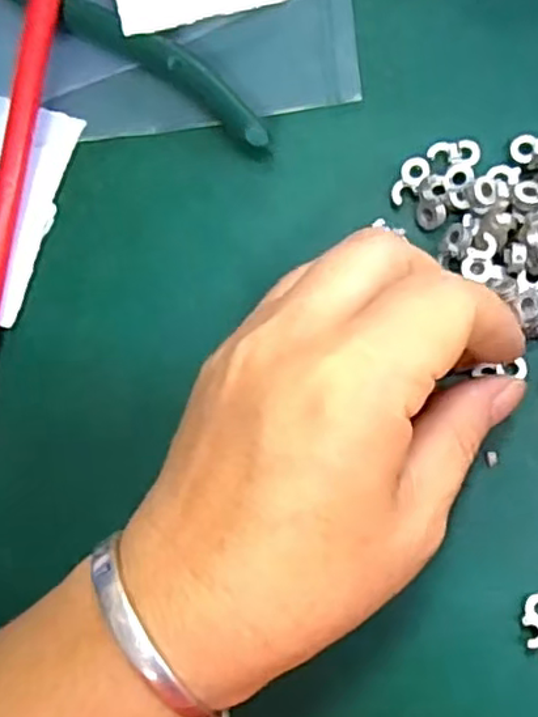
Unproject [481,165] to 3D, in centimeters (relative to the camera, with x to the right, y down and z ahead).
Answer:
(6.5, -5.8, 23.8)

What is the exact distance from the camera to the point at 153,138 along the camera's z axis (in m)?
0.26

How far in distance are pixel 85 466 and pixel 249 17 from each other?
0.15 meters

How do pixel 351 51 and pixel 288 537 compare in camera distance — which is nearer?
pixel 288 537

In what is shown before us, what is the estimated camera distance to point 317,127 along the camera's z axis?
0.818 ft

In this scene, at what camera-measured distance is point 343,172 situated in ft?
0.80

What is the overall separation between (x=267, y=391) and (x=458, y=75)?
13.7cm

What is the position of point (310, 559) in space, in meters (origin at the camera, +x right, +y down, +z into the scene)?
(0.009, 0.043, 0.162)

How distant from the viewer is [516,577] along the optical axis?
0.22 meters

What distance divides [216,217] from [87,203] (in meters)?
0.04

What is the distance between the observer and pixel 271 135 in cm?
24.9

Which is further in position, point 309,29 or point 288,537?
point 309,29

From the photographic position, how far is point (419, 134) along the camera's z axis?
0.800ft

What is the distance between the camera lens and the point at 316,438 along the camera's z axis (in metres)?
0.16

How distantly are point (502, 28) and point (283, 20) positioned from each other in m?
0.07

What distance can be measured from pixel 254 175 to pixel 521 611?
0.509 feet

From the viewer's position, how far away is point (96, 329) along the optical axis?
0.819 ft

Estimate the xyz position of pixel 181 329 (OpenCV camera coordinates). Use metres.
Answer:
(-0.027, -0.009, 0.243)

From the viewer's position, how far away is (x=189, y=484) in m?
0.18

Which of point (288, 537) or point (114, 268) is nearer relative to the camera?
point (288, 537)
